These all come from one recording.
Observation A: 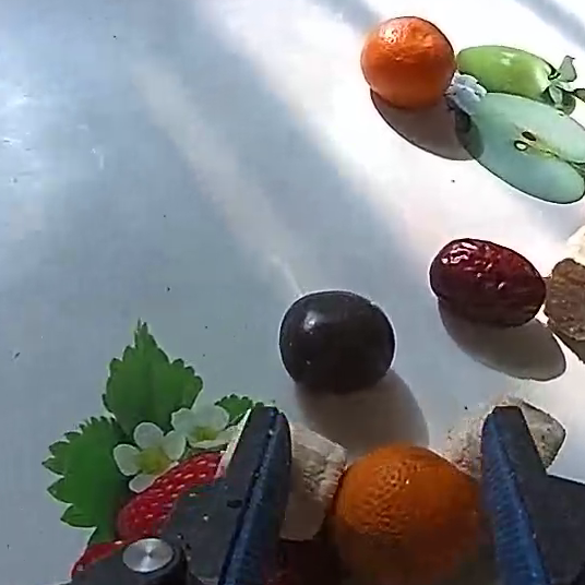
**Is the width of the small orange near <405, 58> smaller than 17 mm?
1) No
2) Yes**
1) No

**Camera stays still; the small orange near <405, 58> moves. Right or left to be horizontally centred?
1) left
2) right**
1) left

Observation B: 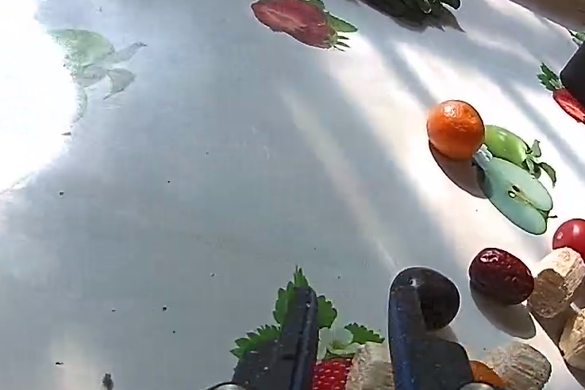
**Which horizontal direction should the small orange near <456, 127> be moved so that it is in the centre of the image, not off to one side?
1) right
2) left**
2) left

